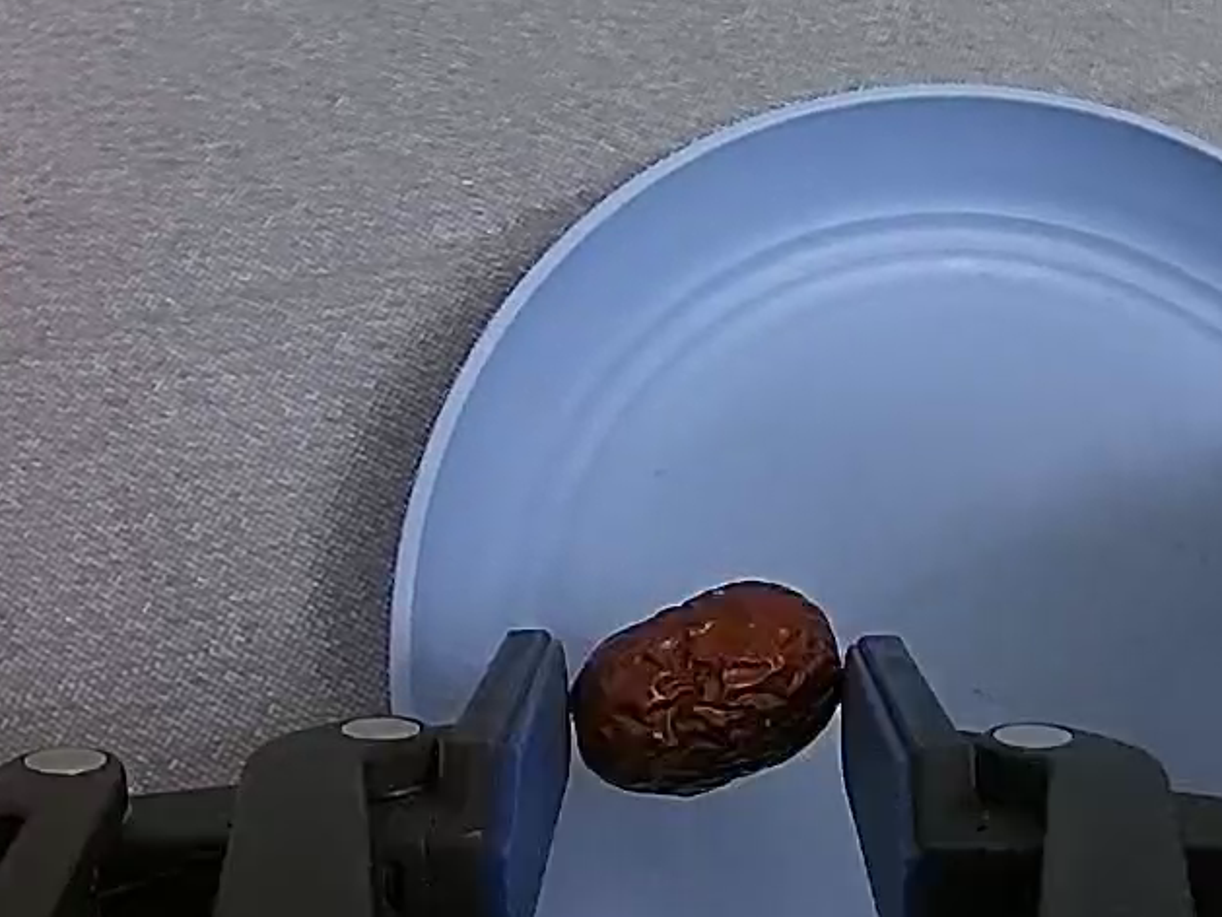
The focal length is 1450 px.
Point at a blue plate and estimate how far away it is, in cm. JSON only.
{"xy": [952, 185], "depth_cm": 25.6}
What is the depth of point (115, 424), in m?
0.219
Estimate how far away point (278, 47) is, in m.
0.263
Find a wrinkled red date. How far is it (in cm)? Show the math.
Location: (710, 694)
Opposite edges: (670, 609), (743, 778)
Size in the image = √((743 − 670)² + (778 − 609)²) = 184 px
True size ≈ 2.0 cm
Distance from the camera = focal length × true size / size in the image = 1450 × 2.0 / 184 = 15.8 cm
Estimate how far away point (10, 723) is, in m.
0.192
